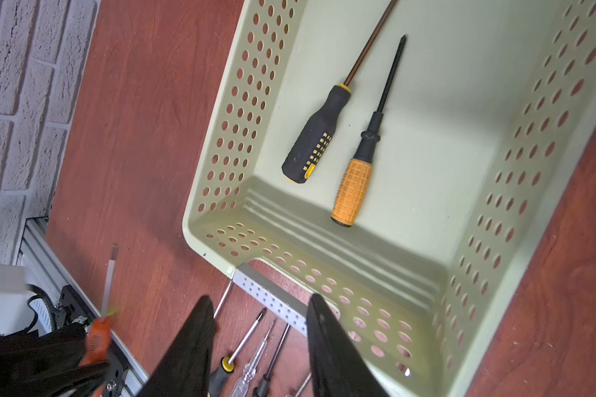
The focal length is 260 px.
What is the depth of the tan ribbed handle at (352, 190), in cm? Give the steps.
Real size ~ 5.4 cm
Edges: (341, 224), (362, 161)
Size in pixels = sqrt((362 - 341)**2 + (224 - 161)**2) = 66 px
Depth = focal length * real size / size in pixels = 260 * 5.4 / 66 = 21.3 cm
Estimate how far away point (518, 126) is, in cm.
17.2
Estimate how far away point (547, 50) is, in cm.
16.9
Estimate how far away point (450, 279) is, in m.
0.190
